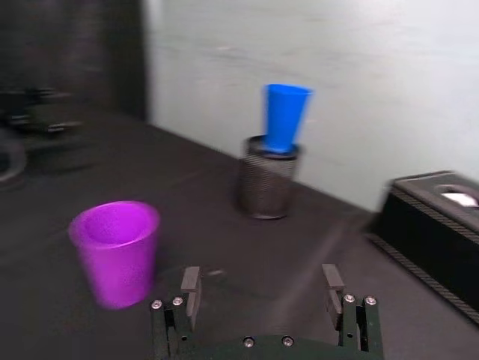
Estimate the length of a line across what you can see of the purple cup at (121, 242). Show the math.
Actual span: about 9.4 cm
Endpoints: (105, 204), (144, 297)
Span in pixels = sqrt((144 - 105)^2 + (297 - 204)^2) = 101 px
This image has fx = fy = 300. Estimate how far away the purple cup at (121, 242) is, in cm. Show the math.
Depth = focal length * actual span / span in pixels = 300 * 9.4 / 101 = 27.9 cm
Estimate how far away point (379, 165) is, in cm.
69.4
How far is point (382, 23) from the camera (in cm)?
60.3
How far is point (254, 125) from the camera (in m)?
0.889
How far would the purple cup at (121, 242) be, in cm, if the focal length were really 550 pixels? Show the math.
Depth = focal length * actual span / span in pixels = 550 * 9.4 / 101 = 51.2 cm
